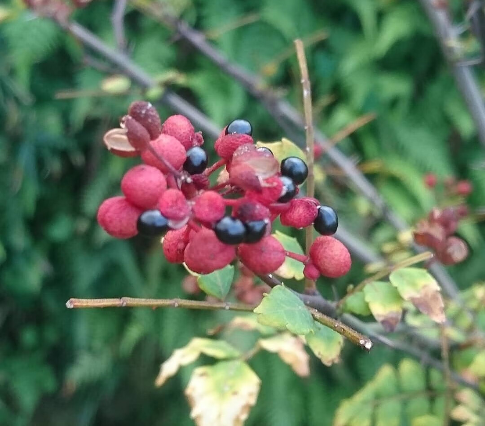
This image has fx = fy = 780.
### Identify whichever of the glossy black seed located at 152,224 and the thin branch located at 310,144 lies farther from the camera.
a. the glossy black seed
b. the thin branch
b

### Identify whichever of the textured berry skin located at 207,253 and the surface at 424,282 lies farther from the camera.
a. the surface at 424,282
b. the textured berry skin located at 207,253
a

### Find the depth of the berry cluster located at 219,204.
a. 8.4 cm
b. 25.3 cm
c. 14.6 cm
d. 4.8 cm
a

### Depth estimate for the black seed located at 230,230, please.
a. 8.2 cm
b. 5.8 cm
a

